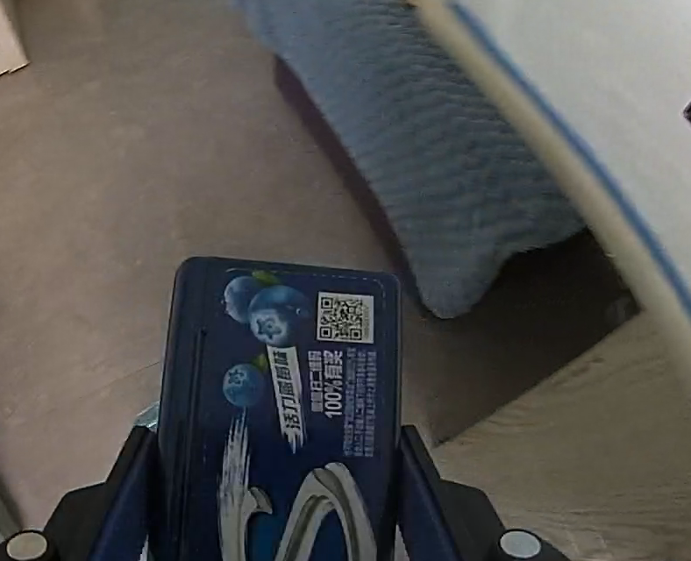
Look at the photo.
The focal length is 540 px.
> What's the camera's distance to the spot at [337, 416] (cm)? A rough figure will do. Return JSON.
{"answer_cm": 10}
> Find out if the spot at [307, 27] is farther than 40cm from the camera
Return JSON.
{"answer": true}
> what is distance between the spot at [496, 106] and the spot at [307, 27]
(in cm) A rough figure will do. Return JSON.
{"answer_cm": 64}
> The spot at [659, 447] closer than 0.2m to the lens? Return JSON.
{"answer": false}
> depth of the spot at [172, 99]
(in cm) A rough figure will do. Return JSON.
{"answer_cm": 114}
